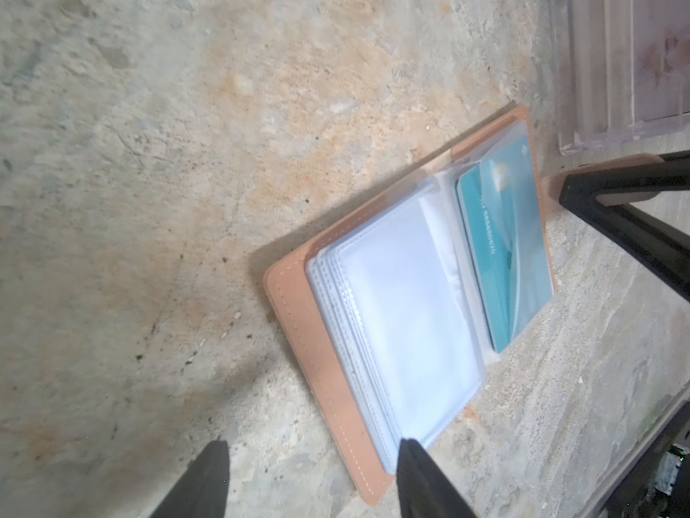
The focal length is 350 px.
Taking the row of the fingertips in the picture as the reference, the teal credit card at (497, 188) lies above it.
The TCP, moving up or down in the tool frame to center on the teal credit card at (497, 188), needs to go 4.0 cm up.
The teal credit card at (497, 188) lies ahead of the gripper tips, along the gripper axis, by 9.9 cm.
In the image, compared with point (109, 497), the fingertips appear higher.
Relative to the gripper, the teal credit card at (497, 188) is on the right.
